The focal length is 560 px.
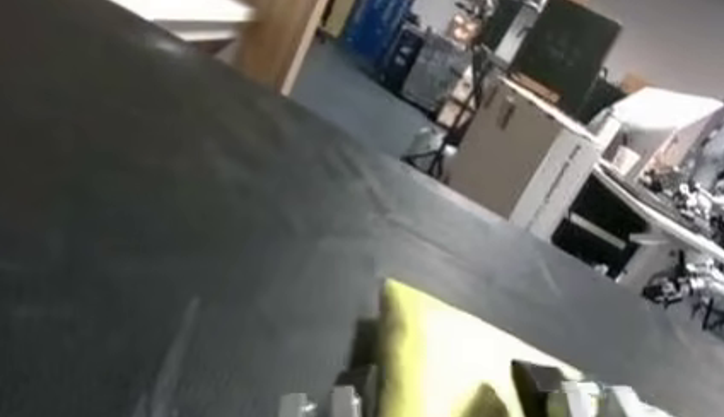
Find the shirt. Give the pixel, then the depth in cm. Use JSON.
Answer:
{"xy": [444, 378], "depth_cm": 21.8}

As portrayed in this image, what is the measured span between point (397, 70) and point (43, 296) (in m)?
6.760

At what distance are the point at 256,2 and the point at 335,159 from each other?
30.53 inches

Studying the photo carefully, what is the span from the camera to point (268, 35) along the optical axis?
3.614 feet

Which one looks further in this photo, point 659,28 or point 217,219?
point 659,28

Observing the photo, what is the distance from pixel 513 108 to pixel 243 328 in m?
1.362

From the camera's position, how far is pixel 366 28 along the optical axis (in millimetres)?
7191

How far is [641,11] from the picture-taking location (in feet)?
21.261

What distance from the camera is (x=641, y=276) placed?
58.37 inches

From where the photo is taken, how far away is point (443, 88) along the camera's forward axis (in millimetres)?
6338

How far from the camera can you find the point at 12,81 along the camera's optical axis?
33.3cm

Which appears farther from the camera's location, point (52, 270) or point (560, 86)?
point (560, 86)

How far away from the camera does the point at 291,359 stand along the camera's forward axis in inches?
8.91

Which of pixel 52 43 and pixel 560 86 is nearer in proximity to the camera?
pixel 52 43

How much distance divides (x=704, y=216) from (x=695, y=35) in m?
5.017

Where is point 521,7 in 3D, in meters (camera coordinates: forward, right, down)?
(3.095, 0.891, -1.112)

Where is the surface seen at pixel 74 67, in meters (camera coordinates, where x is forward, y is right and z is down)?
(0.393, -0.185, -0.091)

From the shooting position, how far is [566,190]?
118.8cm
